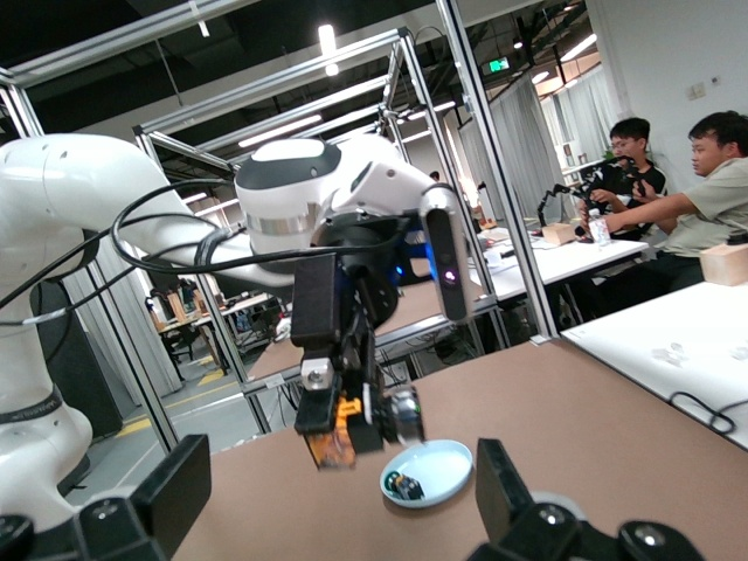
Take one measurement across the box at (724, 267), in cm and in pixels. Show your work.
True size ≈ 11.9 cm
Edge pixels: (724, 244), (724, 284)
Size in pixels = 284 - 244 = 40 px
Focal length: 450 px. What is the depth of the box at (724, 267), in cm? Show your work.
Distance from the camera = focal length × true size / size in pixels = 450 × 11.9 / 40 = 133.9 cm
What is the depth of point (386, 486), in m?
0.861
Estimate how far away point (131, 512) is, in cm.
10.9
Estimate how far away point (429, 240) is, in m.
0.347
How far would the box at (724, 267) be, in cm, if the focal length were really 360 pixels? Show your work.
Distance from the camera = focal length × true size / size in pixels = 360 × 11.9 / 40 = 107.1 cm
